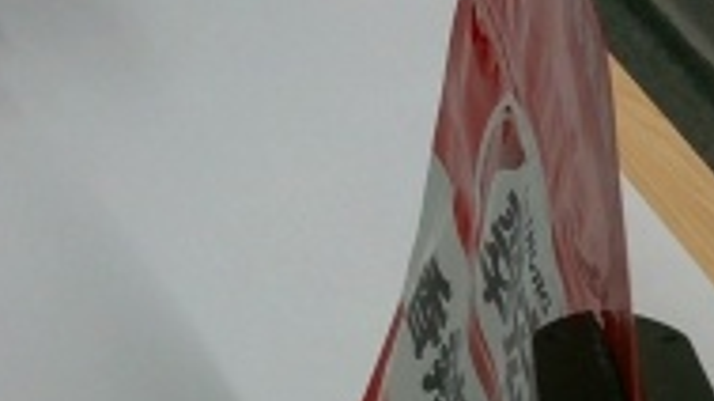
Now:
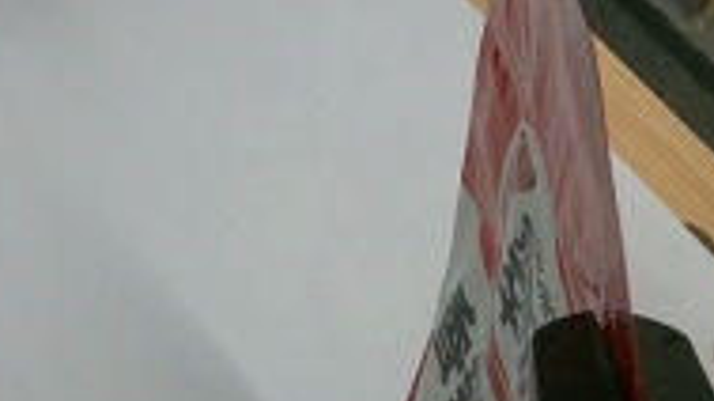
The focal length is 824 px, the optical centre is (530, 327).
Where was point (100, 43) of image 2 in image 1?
[177, 98]
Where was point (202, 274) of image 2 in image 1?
[261, 346]
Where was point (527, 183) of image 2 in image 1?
moved
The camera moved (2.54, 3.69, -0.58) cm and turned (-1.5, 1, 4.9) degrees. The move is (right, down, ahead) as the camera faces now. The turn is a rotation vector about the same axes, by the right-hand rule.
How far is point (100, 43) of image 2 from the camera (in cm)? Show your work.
Match in image 1: (177, 98)
Lens distortion: small
Corrected for the turn = (177, 98) rotated by (1.5, -1, -4.9) degrees = (138, 105)
Disparity in y = 105 - 43 = 62 px
Pixels from centre = 105 - 327 = -222 px
Depth = (focal length * move down - pixels from centre * move ahead) / disparity = (824 * 3.69 - (-222) * (-0.58)) / 62 = (3040.56 - 128.76) / 62 = 2911.8 / 62 = 47.0 cm
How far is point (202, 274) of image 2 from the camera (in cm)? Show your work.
Match in image 1: (261, 346)
Lens distortion: small
Corrected for the turn = (261, 346) rotated by (1.5, -1, -4.9) degrees = (247, 348)
Disparity in y = 348 - 274 = 74 px
Pixels from centre = 348 - 327 = 21 px
Depth = (focal length * move down - pixels from centre * move ahead) / disparity = (824 * 3.69 - 21 * (-0.58)) / 74 = (3040.56 - (-12.18)) / 74 = 3052.74 / 74 = 41.3 cm
